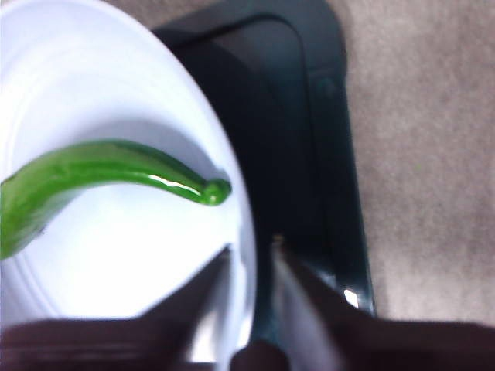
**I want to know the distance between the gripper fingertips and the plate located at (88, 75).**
11.8cm.

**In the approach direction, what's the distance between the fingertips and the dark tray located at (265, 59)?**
3.8cm.

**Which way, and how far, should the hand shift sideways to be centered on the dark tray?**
0.4cm to the right.

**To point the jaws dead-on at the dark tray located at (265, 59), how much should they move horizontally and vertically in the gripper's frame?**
0.4cm to the right and 6.8cm up.

